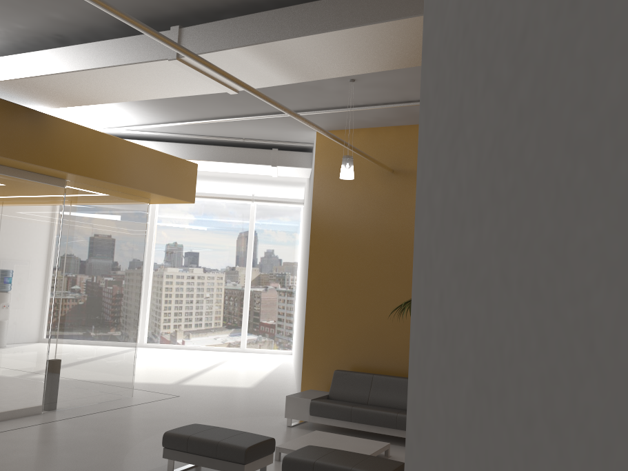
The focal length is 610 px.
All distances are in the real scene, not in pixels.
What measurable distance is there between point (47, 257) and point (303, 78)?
15.7 feet

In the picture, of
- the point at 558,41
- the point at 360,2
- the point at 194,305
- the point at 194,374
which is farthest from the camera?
the point at 194,305

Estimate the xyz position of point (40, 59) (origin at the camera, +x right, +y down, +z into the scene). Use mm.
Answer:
(-2960, -1903, 6649)

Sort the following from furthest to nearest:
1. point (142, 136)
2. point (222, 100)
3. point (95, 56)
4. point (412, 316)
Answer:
point (142, 136)
point (222, 100)
point (95, 56)
point (412, 316)

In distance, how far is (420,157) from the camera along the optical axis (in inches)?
69.2

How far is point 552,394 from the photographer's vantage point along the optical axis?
82 cm

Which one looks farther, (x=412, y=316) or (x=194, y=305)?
(x=194, y=305)

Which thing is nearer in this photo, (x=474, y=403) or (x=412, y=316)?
(x=474, y=403)

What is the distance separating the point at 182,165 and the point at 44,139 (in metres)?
2.73

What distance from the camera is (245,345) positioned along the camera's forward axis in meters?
17.6

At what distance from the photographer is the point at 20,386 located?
8300 mm

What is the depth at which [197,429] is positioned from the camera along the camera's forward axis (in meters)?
6.39

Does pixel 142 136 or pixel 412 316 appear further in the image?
pixel 142 136

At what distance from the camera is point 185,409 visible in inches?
370

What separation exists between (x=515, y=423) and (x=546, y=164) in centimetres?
40

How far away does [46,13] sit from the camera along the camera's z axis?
611 cm

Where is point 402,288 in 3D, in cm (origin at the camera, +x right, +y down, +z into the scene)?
(131, 79, 908)

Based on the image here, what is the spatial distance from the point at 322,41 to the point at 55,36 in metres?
3.27

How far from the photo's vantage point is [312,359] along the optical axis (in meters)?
9.63

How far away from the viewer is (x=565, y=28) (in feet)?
2.77

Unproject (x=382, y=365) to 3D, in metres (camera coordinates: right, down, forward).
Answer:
(1.02, 1.93, 9.10)

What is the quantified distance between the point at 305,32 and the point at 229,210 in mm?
13060

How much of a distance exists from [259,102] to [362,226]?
8.10 feet
